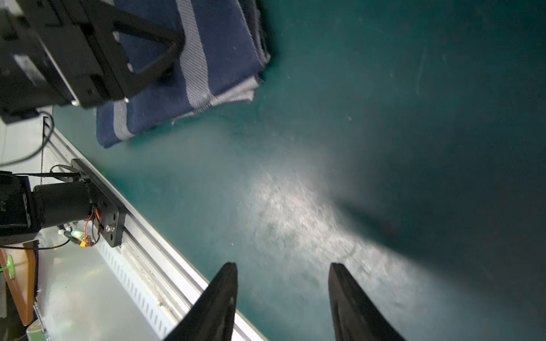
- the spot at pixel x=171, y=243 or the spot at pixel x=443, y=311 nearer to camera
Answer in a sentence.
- Looking at the spot at pixel x=171, y=243 and the spot at pixel x=443, y=311, the camera sits closer to the spot at pixel x=443, y=311.
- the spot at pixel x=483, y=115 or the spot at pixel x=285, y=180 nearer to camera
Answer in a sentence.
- Looking at the spot at pixel x=483, y=115 and the spot at pixel x=285, y=180, the camera sits closer to the spot at pixel x=483, y=115.
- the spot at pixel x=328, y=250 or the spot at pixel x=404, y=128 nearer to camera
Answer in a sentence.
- Looking at the spot at pixel x=328, y=250 and the spot at pixel x=404, y=128, the camera sits closer to the spot at pixel x=404, y=128.
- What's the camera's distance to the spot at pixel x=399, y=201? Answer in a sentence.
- The camera is separated from the spot at pixel x=399, y=201 by 0.127 m.
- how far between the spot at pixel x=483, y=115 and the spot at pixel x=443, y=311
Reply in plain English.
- Straight-line distance, the spot at pixel x=483, y=115 to the spot at pixel x=443, y=311: 0.112 m.
